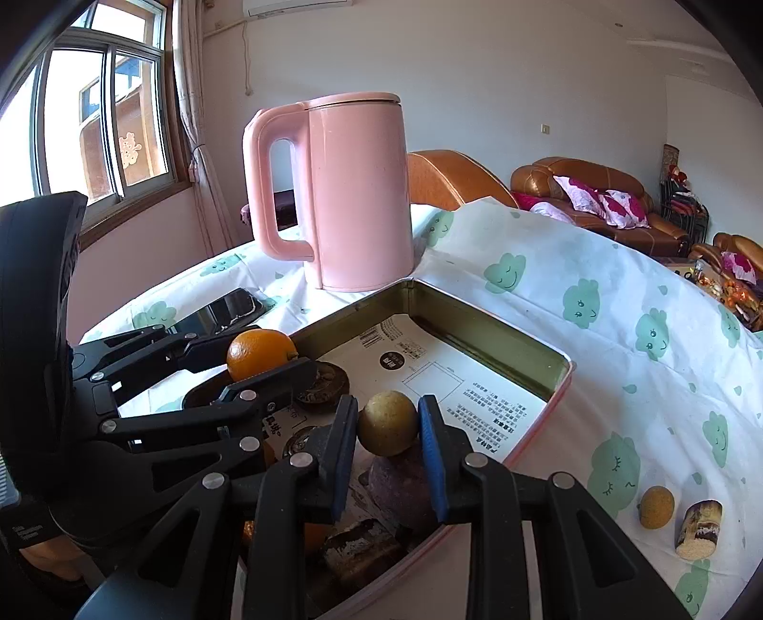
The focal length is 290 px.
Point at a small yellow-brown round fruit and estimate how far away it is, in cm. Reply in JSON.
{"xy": [386, 422], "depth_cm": 10.6}
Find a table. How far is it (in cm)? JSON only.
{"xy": [619, 344], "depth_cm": 22.0}
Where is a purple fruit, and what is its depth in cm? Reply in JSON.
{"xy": [400, 482], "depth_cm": 11.1}
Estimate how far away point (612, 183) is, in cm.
198.4
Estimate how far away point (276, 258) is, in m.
0.28
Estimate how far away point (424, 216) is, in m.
0.40
